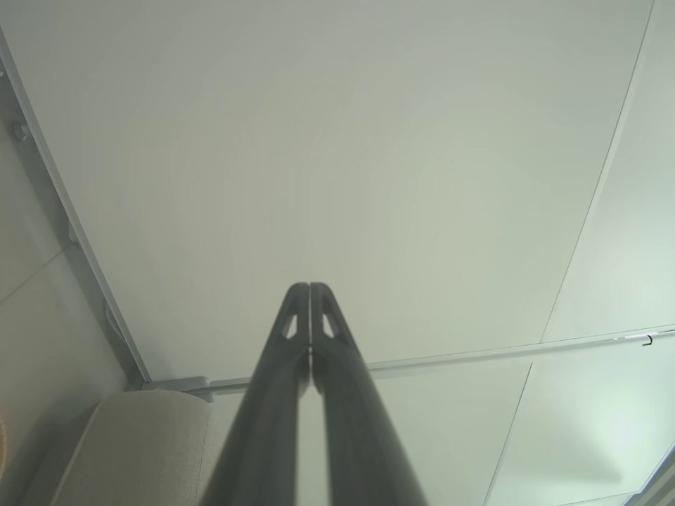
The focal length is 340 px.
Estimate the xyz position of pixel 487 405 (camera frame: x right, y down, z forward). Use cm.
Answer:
(51.0, 51.9, 115.7)

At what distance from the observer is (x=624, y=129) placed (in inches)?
28.75

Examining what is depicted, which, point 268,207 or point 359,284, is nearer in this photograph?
point 268,207

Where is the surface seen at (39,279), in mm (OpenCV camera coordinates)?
(-623, 54, 665)

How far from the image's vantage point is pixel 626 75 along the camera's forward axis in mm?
679

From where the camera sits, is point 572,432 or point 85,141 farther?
point 572,432

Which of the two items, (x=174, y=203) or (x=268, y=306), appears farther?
(x=268, y=306)

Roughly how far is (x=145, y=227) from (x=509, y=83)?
796 mm

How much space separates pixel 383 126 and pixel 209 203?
0.393 m

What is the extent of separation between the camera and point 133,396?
0.654m

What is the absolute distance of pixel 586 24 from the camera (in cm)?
63.5

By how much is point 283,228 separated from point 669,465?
195.2cm

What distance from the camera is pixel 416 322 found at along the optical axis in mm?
959

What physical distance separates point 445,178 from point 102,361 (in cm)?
96.7

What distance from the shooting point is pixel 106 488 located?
0.485 metres

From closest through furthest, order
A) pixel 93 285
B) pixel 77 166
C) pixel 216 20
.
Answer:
pixel 216 20
pixel 77 166
pixel 93 285

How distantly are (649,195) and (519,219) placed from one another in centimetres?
30.2

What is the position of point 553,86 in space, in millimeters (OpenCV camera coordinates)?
(417, -322, 686)

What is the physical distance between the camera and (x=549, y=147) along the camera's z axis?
744 mm

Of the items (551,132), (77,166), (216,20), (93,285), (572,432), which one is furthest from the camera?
(572,432)

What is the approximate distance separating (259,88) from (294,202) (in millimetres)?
231

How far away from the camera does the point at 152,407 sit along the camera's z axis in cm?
62.6

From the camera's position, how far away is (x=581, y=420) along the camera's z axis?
1.265m
